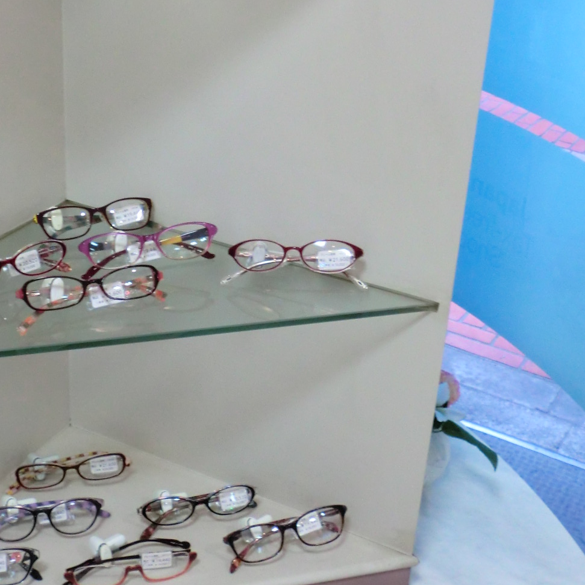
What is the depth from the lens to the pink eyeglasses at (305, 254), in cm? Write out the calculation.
Opposite edges: (221, 280), (367, 286)
Real size parallel to the image plane ≈ 14.5 cm
Size in the image = √((367 - 221)² + (286 - 280)²) = 146 px
Focal length ≈ 1140 px
Distance = focal length · real size / size in the image = 1140 · 14.5 / 146 = 113.2 cm
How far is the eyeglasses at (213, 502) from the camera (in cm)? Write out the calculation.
Opposite edges: (143, 517), (254, 489)
Real size parallel to the image plane ≈ 12.6 cm
Size in the image = √((254 - 143)² + (517 - 489)²) = 114 px
Distance = focal length · real size / size in the image = 1140 · 12.6 / 114 = 126.0 cm
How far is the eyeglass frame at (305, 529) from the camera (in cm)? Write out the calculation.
Opposite edges: (224, 541), (346, 507)
Real size parallel to the image plane ≈ 13.7 cm
Size in the image = √((346 - 224)² + (541 - 507)²) = 127 px
Distance = focal length · real size / size in the image = 1140 · 13.7 / 127 = 123.0 cm
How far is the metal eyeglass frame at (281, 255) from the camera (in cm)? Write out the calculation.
Opposite edges: (220, 280), (367, 286)
Real size parallel to the image plane ≈ 14.6 cm
Size in the image = √((367 - 220)² + (286 - 280)²) = 147 px
Distance = focal length · real size / size in the image = 1140 · 14.6 / 147 = 113.2 cm
